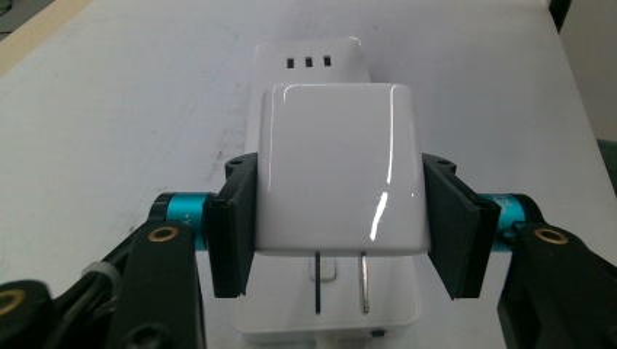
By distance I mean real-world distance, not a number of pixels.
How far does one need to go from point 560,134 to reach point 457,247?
216 millimetres

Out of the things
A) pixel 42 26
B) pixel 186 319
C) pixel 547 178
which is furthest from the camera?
pixel 42 26

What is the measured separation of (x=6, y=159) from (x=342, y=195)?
0.925ft

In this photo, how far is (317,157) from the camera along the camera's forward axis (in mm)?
92

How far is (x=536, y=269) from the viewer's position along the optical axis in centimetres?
6.1

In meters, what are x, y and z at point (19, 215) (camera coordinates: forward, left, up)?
(0.209, 0.193, -0.028)

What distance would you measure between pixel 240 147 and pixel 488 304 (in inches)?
7.20

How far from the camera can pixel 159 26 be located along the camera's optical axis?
0.333m

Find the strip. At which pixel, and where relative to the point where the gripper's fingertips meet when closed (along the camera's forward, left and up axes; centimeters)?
[309, 58], offset (12.9, 0.9, 9.7)

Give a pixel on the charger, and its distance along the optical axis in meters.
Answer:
(338,167), 0.091 meters

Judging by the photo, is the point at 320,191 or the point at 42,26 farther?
the point at 42,26

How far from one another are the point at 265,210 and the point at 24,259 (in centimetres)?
19.5

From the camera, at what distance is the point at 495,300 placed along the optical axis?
0.166 metres

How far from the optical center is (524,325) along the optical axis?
67 millimetres

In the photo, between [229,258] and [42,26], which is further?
[42,26]

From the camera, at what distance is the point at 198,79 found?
11.06 inches

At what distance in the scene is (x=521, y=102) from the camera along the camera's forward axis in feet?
0.816

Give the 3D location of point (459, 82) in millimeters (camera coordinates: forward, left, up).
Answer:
(265, -127, 78)

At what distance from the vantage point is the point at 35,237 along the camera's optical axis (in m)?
0.199
